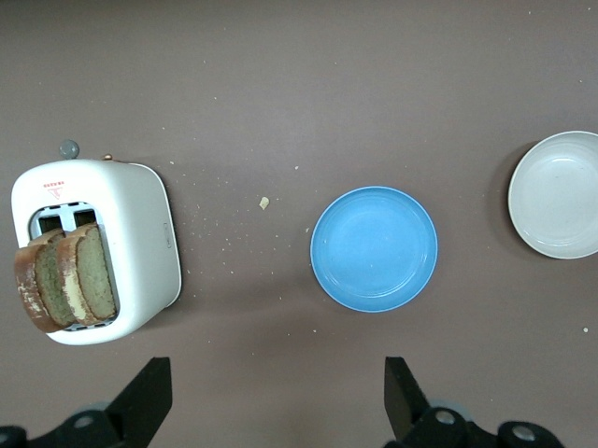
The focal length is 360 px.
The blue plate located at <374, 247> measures 0.20 m across.
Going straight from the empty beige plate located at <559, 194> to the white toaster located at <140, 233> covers 0.63 m.
